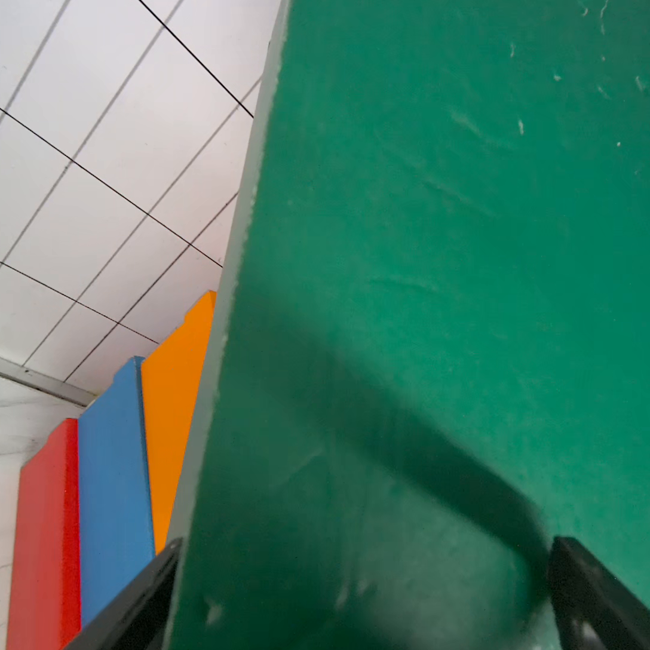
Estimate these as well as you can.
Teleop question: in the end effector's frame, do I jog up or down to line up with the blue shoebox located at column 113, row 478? down
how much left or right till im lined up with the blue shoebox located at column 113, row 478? 240 mm to the left
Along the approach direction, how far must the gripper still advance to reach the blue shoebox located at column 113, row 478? 224 mm
